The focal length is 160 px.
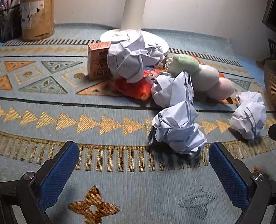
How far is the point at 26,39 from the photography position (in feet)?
0.994

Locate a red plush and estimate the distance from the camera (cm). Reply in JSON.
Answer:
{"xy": [133, 89], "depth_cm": 21.3}

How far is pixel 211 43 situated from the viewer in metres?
0.432

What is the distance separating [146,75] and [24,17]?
341 mm

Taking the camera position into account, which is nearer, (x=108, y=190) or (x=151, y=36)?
(x=108, y=190)

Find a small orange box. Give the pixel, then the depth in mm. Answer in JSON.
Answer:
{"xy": [98, 62], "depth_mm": 217}

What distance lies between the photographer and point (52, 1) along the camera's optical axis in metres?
0.281

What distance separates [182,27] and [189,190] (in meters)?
0.434

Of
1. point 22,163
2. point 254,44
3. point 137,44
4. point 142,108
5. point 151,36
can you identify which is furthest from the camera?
point 254,44

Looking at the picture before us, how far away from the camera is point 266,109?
264mm

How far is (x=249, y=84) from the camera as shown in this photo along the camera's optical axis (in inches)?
12.86

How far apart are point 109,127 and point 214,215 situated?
0.511 ft

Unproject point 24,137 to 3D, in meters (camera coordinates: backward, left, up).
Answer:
(-0.149, 0.133, -0.033)

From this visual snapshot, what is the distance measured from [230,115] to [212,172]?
11.9 centimetres

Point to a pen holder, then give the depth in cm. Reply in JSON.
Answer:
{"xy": [37, 15], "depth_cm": 26.7}

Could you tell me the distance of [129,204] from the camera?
0.418 ft

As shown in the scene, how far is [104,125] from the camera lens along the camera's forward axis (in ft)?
0.607

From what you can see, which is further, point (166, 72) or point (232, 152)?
point (166, 72)

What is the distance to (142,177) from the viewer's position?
0.486 ft

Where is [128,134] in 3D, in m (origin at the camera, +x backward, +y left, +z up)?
(-0.182, 0.011, -0.026)
